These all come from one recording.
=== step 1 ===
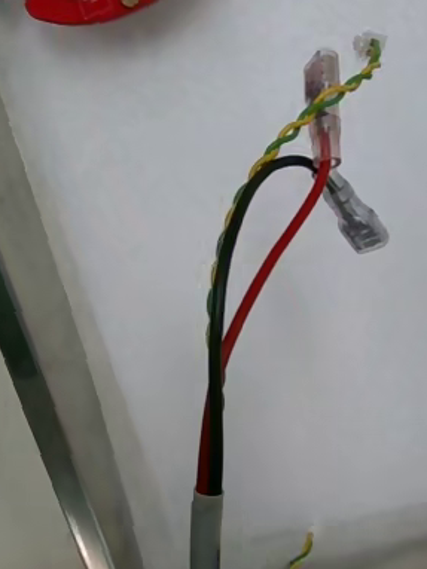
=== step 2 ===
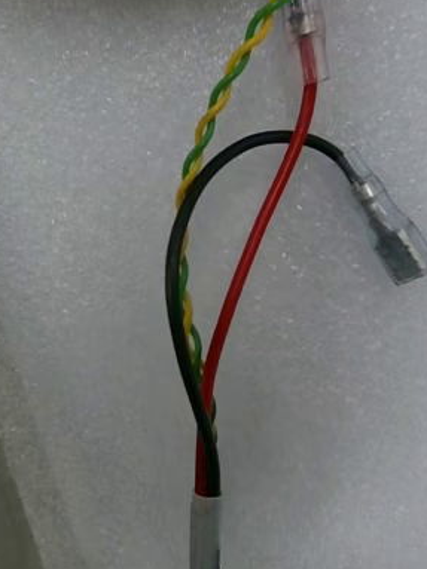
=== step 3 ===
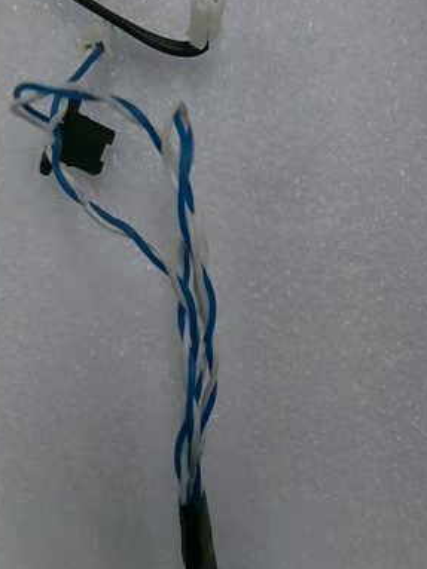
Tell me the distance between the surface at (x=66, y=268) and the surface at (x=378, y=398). 0.064 metres
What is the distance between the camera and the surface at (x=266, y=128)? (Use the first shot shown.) 0.198 metres
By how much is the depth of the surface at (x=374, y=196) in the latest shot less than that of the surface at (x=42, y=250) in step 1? 0.099 metres
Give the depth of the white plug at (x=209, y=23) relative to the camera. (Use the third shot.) 0.109 metres
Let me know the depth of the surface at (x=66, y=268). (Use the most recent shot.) 0.111 metres
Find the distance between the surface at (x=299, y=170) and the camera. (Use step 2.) 0.094 metres
